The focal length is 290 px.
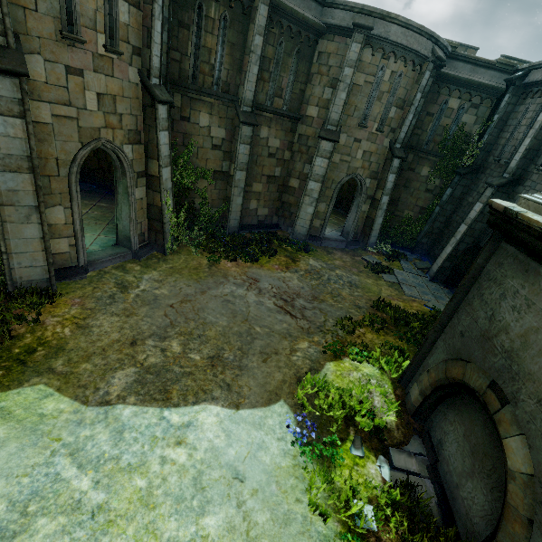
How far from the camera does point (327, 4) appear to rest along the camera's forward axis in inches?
475

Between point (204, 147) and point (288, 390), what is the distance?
10.2 m

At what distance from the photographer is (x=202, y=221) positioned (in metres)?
13.2

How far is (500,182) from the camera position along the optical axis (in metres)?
12.5

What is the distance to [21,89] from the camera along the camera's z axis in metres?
6.28

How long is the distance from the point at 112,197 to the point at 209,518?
594 inches

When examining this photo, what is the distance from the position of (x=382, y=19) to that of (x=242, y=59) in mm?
6079

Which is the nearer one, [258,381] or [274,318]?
[258,381]

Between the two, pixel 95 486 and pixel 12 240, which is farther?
pixel 12 240

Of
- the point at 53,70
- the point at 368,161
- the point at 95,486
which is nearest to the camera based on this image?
the point at 95,486

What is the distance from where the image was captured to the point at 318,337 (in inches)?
345

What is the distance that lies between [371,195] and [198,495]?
15636 millimetres

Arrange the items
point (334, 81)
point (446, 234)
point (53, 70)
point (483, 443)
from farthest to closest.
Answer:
point (446, 234) > point (334, 81) > point (53, 70) > point (483, 443)

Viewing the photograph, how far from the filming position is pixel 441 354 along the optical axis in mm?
6473

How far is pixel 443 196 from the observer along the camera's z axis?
16.7 metres

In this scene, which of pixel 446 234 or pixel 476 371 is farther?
pixel 446 234

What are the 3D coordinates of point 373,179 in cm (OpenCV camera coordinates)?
(564, -504, 1579)

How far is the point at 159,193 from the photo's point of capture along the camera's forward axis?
34.1 feet

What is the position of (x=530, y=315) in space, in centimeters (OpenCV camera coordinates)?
(411, 70, 453)

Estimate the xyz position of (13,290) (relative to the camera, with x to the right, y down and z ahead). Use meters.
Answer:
(-6.74, 0.52, 7.68)

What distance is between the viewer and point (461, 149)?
16.0 metres

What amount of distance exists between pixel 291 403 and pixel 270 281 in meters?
5.36

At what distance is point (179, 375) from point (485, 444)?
6114 mm
